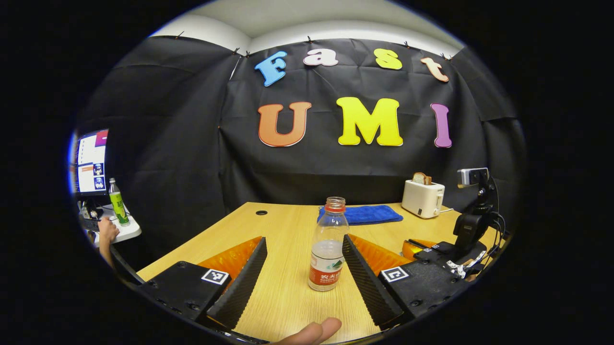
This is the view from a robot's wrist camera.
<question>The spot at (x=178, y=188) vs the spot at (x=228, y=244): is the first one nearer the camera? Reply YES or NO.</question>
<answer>NO.</answer>
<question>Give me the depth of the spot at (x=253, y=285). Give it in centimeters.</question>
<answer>8.2 cm.</answer>
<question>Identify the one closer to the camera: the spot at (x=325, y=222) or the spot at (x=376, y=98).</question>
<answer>The spot at (x=325, y=222).</answer>
